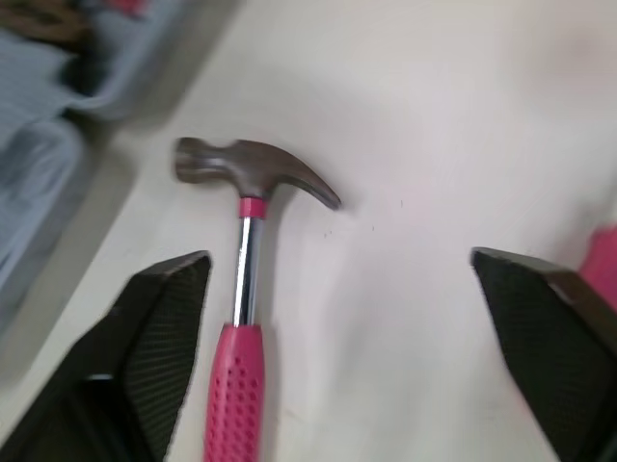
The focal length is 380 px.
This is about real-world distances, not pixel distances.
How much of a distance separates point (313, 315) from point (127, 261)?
8.3 cm

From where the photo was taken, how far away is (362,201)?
0.168 meters

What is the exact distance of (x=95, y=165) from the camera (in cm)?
16.3

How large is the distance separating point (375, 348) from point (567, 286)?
0.330 feet

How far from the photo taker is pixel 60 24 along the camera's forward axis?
161mm

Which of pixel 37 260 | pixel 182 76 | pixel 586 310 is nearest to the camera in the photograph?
pixel 586 310

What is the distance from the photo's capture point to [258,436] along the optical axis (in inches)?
5.90

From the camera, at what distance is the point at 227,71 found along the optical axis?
0.573 feet

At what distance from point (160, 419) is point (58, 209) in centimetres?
11.9

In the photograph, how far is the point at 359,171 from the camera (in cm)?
17.0

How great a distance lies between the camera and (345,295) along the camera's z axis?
16.3cm

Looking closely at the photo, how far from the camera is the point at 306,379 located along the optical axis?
6.23 inches

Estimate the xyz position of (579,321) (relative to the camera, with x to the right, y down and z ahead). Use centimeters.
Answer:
(4.6, 1.5, 6.2)

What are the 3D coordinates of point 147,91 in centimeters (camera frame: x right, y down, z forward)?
(-7.2, -6.3, 16.6)

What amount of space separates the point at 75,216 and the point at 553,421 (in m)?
0.175

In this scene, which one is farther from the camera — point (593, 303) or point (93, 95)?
point (93, 95)

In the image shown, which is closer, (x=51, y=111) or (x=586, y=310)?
(x=586, y=310)

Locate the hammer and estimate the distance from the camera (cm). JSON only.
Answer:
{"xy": [243, 288], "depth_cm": 15.5}
